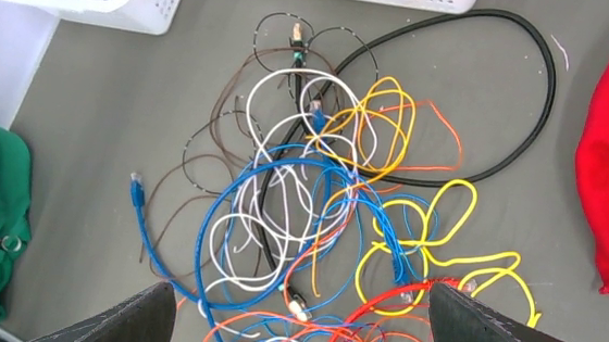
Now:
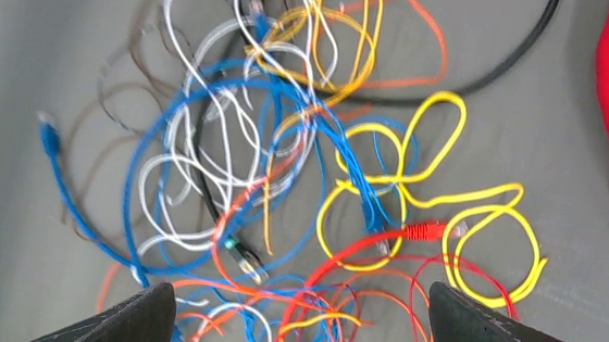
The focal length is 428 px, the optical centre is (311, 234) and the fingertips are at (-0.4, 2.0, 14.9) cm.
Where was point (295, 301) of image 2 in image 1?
[337, 333]
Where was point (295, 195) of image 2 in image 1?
[338, 252]
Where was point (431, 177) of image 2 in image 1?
[448, 243]
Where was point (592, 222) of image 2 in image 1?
[576, 286]
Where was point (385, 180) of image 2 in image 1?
[412, 243]
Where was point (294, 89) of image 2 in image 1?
[341, 168]
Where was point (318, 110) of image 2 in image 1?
[360, 185]
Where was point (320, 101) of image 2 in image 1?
[362, 178]
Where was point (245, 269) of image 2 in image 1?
[293, 309]
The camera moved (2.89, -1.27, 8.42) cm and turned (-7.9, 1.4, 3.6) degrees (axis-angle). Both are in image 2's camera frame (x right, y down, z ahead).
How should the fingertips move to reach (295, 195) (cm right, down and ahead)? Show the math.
Match in image 1: (338, 252)
Lens distortion: small
With the camera's turn undone = (338, 252) rotated by (7.9, -1.4, -3.6) degrees = (327, 191)
Disparity in x = 327 - 295 = 32 px
Pixels from centre = 327 - 311 = 16 px
Depth = (focal length * move right - pixels from centre * move ahead) / disparity = (428 * 2.89 - 16 * 8.42) / 32 = (1236.92 - 134.72) / 32 = 1102.2 / 32 = 34.4 cm
Right of the camera = (x - centre x) * depth / focal length = (295 - 311) * 34.4 / 428 = -1.3 cm
Down from the camera = (y - centre y) * depth / focal length = (195 - 234) * 34.4 / 428 = -3.1 cm
From the fingertips = (right, down, depth) - fingertips = (-1.3, -3.1, 34.4) - (-0.4, 2.0, 14.9) = (-0.9, -5.1, 19.5) cm
Between the fingers? no
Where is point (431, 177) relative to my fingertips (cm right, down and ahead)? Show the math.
Match in image 1: (448, 243)
Lens distortion: small
With the camera's turn undone = (448, 243) rotated by (7.9, -1.4, -3.6) degrees = (436, 176)
Disparity in x = 436 - 431 = 5 px, too small to triangulate
Estimated depth: about 32.3 cm
Right of the camera = (x - centre x) * depth / focal length = (431 - 311) * 32.3 / 428 = 9.1 cm
Down from the camera = (y - centre y) * depth / focal length = (177 - 234) * 32.3 / 428 = -4.3 cm
From the fingertips = (right, down, depth) - fingertips = (9.1, -4.3, 32.3) - (-0.4, 2.0, 14.9) = (9.5, -6.3, 17.4) cm
Between the fingers? no
